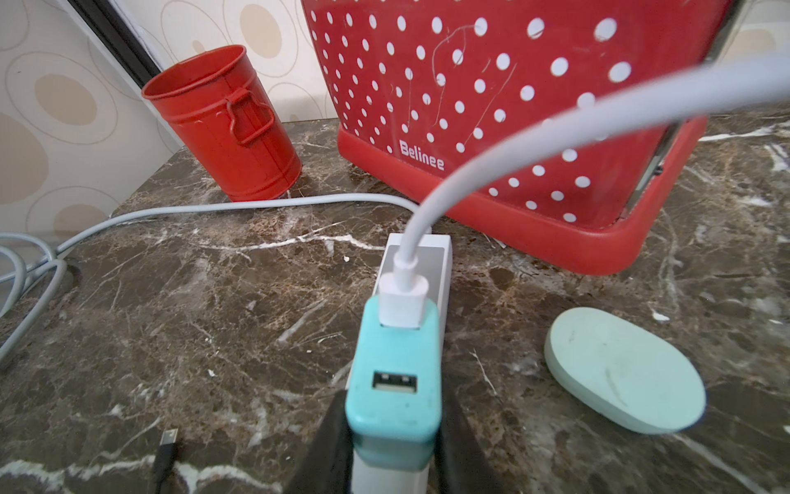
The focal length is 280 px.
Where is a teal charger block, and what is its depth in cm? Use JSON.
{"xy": [393, 400], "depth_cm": 7.3}
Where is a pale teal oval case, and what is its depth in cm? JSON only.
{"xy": [618, 367], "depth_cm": 12.5}
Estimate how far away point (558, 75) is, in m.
0.115
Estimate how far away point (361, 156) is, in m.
0.264
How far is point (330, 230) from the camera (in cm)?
25.6
